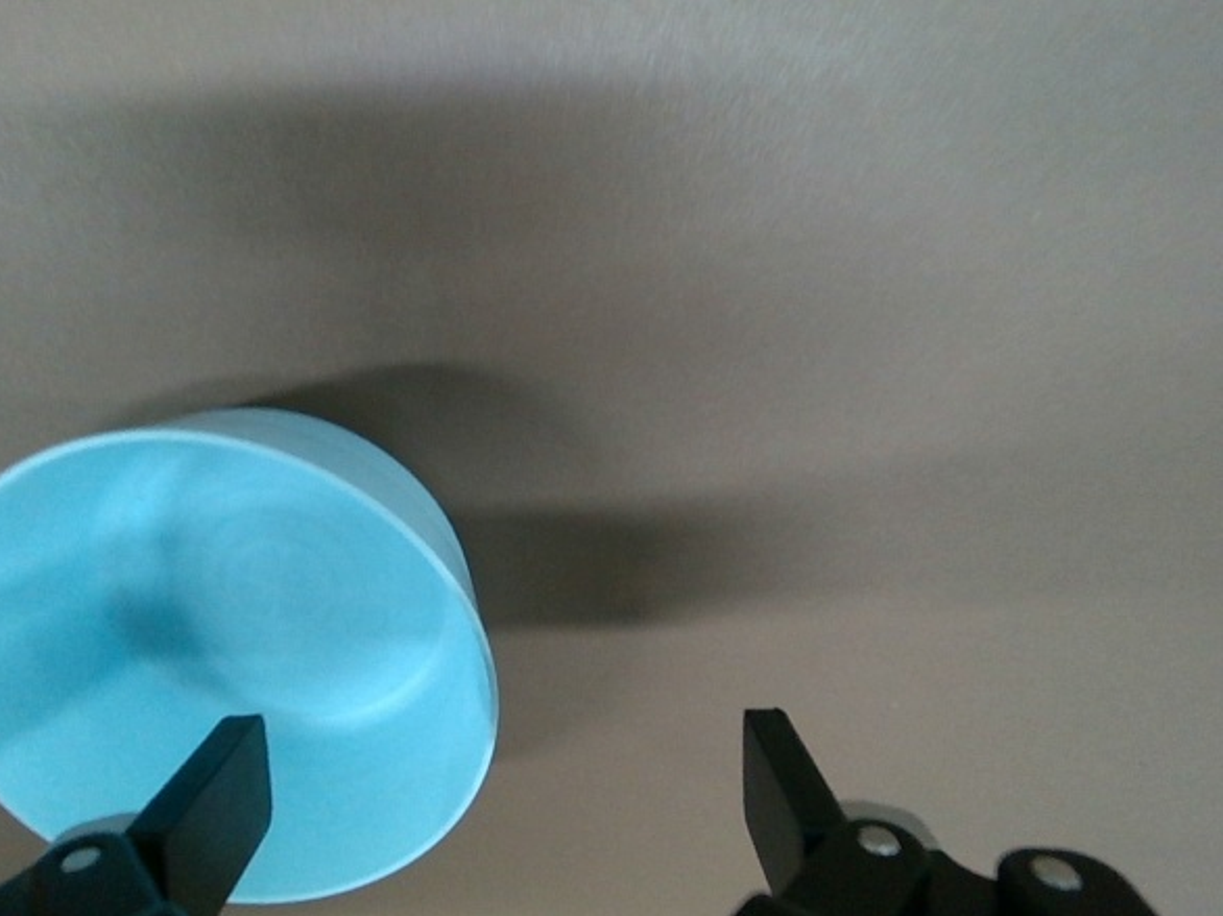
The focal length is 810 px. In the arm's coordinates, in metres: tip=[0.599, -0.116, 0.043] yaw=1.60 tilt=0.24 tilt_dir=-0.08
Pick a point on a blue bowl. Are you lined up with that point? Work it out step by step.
Blue bowl: at (140, 587)
Where the gripper would land: (521, 599)
Error right in the image ≈ -0.099 m
Error up in the image ≈ 0.004 m
Image right, in the arm's axes = (cos(yaw), sin(yaw)) = (cos(1.60), sin(1.60)) = (-0.029, 1.000)
Image up, in the arm's axes = (-sin(yaw), cos(yaw)) = (-1.000, -0.029)
Move = error right * image right + error up * image up = -0.099 * (-0.029, 1.000) + 0.004 * (-1.000, -0.029) = (-0.001, -0.099) m
Target = tip + move = (0.599, -0.116) + (-0.001, -0.099) = (0.598, -0.215) m
Length of the move = sqrt((-0.001)^2 + (-0.099)^2) = 0.099 m
Lined up (within 0.02 m)? 0.099 >= 0.02, so no
